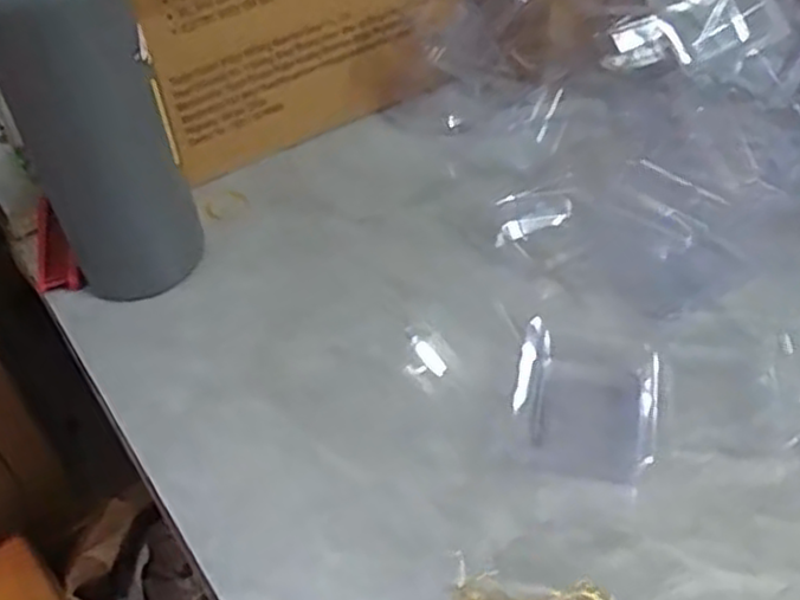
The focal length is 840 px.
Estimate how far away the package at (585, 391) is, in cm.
43.4
